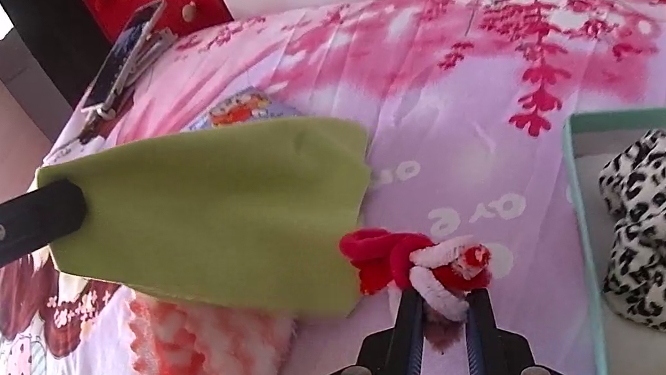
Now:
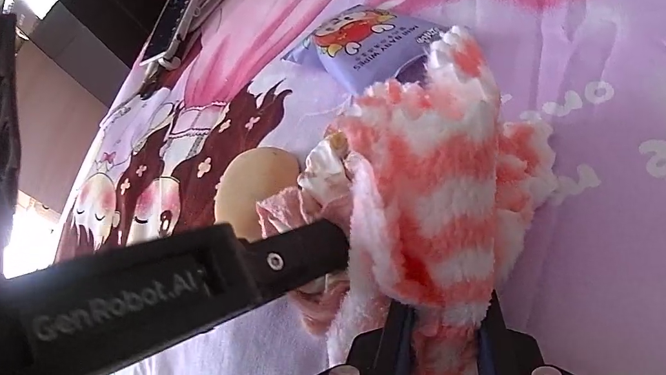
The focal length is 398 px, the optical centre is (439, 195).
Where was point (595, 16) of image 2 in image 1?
[424, 103]
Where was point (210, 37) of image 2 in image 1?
[141, 95]
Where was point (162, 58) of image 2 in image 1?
[100, 108]
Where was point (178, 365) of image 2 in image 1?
[96, 366]
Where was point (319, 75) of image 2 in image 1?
hidden
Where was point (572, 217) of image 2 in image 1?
hidden
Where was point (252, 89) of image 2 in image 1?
hidden
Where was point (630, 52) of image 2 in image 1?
[443, 135]
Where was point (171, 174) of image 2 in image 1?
hidden
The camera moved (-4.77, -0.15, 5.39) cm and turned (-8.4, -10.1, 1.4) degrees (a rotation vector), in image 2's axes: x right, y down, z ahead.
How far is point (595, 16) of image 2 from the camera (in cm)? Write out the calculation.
Match in image 1: (424, 103)
Lens distortion: too large to triangulate
Depth by eye ≈ 17.3 cm
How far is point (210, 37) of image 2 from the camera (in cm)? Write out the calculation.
Match in image 1: (141, 95)
Lens distortion: too large to triangulate
Depth by eye ≈ 31.5 cm
